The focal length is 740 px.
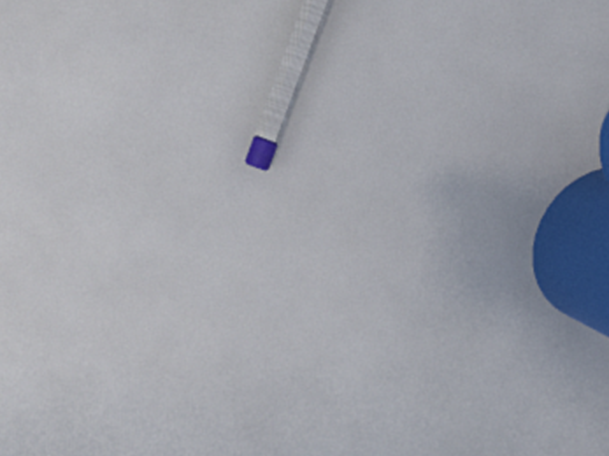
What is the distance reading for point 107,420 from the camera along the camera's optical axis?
1.074 ft

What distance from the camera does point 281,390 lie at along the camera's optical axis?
34.5cm

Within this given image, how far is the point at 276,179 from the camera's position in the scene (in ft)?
1.07

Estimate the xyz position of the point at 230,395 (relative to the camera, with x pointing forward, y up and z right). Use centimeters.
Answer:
(33.9, -7.8, -3.4)

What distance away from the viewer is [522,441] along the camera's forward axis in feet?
1.25

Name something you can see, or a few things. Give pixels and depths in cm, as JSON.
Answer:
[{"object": "pencil", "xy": [308, 27], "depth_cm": 30.5}]

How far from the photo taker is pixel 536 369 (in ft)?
1.23

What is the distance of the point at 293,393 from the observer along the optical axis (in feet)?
1.14

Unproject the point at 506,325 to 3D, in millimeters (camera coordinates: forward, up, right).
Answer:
(366, -47, 95)

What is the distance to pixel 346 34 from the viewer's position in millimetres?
320

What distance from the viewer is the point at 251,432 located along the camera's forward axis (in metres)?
0.35
